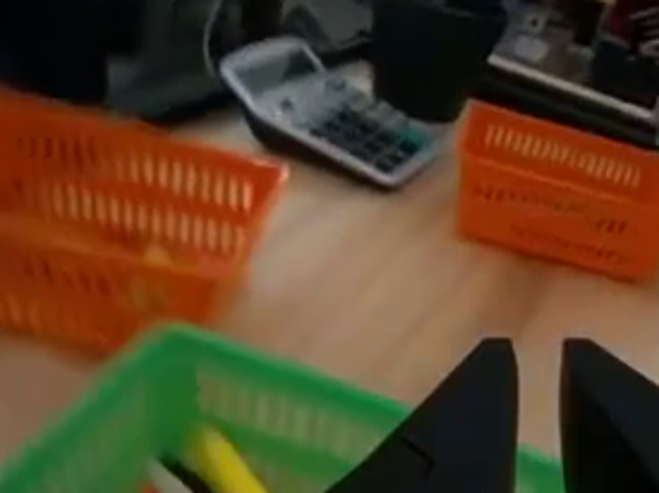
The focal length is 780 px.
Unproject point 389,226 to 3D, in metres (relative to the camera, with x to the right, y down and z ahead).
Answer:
(0.038, -0.013, 0.482)

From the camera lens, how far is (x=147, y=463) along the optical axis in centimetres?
27.1

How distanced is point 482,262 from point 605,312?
0.260 feet

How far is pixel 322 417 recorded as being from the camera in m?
0.263

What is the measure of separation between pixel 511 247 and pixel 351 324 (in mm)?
147

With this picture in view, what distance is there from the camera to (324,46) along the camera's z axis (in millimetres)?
725

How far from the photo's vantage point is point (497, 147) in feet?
1.815

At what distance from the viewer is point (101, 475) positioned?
248 millimetres

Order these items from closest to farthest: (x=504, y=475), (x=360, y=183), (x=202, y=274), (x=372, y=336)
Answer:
(x=504, y=475), (x=202, y=274), (x=372, y=336), (x=360, y=183)

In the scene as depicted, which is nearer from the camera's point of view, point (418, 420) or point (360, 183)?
point (418, 420)

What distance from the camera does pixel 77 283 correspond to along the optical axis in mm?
315

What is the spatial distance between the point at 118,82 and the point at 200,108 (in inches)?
90.66

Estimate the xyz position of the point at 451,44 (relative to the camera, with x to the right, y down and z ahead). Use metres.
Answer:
(0.099, -0.164, 0.620)

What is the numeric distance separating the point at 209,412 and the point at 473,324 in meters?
0.171

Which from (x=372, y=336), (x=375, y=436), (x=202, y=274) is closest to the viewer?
(x=375, y=436)

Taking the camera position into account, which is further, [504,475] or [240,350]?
[240,350]

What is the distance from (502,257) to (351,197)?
0.105 metres

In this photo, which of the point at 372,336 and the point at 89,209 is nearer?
the point at 372,336

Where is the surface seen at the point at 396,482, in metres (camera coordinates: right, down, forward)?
(0.006, 0.020, 0.065)

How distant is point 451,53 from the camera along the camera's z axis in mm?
627

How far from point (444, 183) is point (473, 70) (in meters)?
0.148

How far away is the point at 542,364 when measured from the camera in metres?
0.381

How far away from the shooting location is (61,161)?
40.7 centimetres
